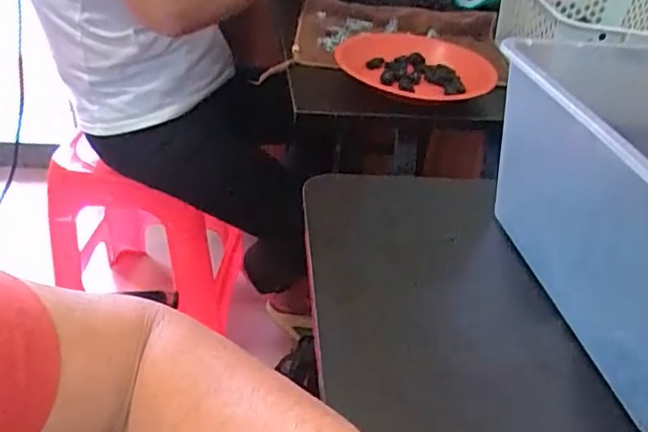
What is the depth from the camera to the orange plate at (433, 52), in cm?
75.8
